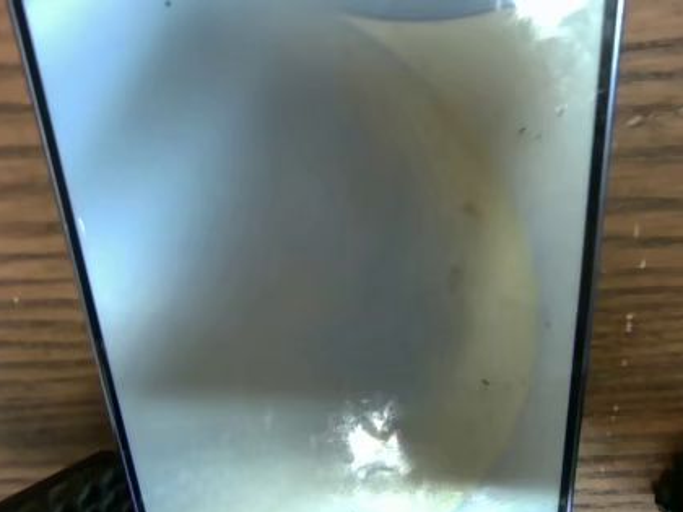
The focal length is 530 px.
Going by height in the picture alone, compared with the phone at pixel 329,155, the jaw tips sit lower.
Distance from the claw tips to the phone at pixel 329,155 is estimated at 2.3 in.
